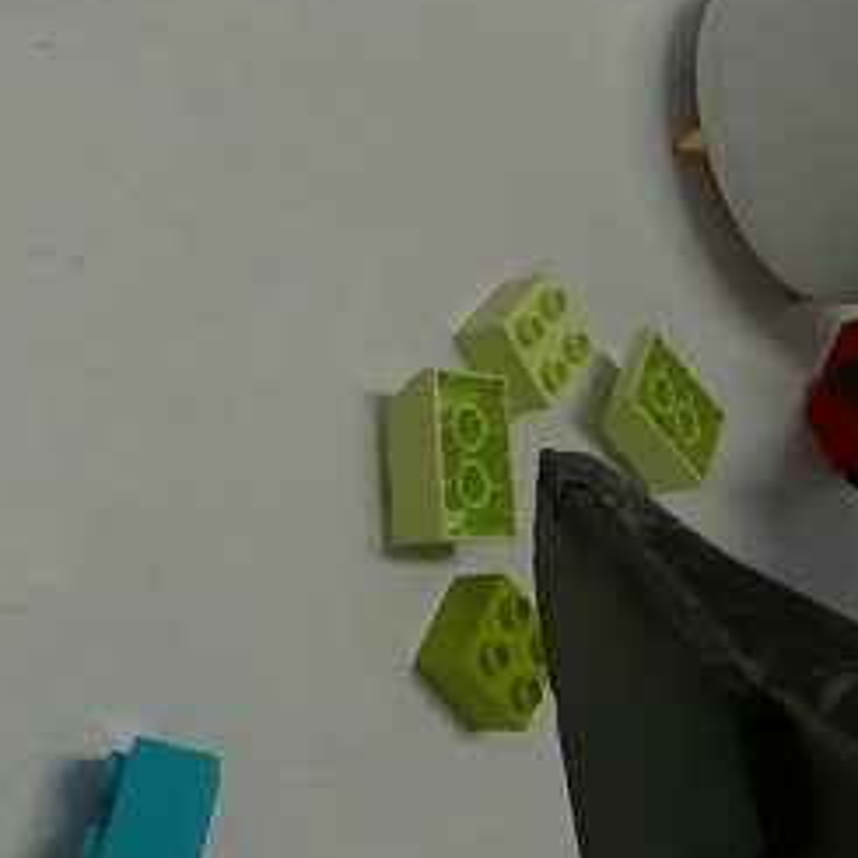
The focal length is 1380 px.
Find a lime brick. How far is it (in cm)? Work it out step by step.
Location: (485, 660)
Opposite edges: (459, 715), (521, 593)
Apparent span = √((521 - 459)² + (715 - 593)²) = 137 px
Real span ≈ 3.8 cm
Depth = focal length · real span / apparent span = 1380 · 3.8 / 137 = 38.3 cm
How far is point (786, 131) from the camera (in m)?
0.487
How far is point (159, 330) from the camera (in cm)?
34.8
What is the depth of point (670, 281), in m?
0.508
